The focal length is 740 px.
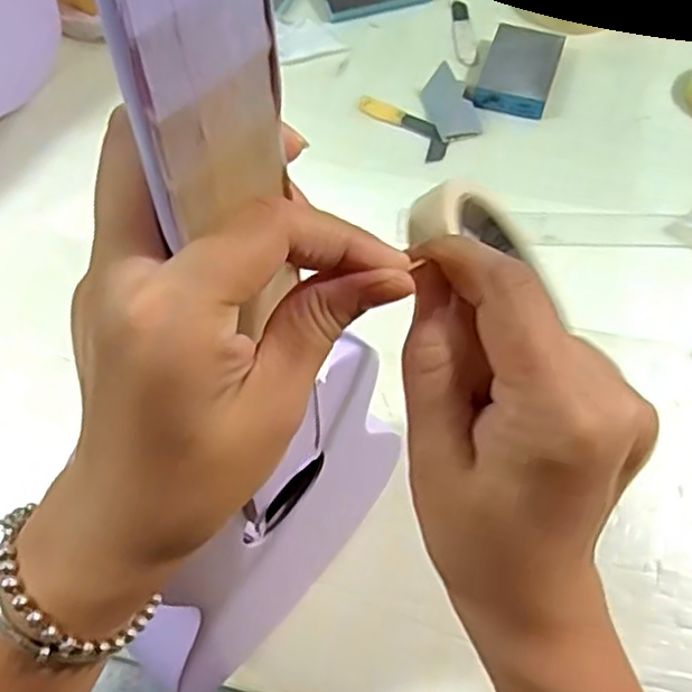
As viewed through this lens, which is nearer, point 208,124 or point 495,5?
point 208,124

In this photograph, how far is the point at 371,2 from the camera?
793 mm

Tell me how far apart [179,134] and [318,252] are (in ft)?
0.16

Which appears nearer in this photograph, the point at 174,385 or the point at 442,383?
the point at 174,385

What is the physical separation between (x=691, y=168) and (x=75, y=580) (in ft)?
2.18

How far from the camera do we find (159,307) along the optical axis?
17.4 cm

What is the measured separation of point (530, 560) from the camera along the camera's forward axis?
0.693ft

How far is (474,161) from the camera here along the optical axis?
0.70 m

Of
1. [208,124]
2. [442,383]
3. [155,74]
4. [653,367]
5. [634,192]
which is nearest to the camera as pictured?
[155,74]

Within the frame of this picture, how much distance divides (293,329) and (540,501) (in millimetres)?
83

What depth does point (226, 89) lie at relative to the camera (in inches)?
6.43

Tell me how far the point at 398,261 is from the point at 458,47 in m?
0.65

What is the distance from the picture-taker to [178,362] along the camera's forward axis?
0.581 ft

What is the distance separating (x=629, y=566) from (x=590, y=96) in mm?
460

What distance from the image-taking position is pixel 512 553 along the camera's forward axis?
0.687 ft

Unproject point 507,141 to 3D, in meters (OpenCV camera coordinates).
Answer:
(0.157, -0.198, 0.716)

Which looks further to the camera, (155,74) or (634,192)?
(634,192)

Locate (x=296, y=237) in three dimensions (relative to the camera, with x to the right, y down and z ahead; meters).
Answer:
(-0.013, -0.028, 0.189)

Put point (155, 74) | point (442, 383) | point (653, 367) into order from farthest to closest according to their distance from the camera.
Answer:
point (653, 367) → point (442, 383) → point (155, 74)

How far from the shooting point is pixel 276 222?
0.19 metres

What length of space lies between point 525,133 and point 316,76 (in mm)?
219

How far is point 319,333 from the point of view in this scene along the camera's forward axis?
0.675 ft

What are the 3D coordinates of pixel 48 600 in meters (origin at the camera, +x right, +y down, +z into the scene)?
(-0.086, 0.074, 0.213)
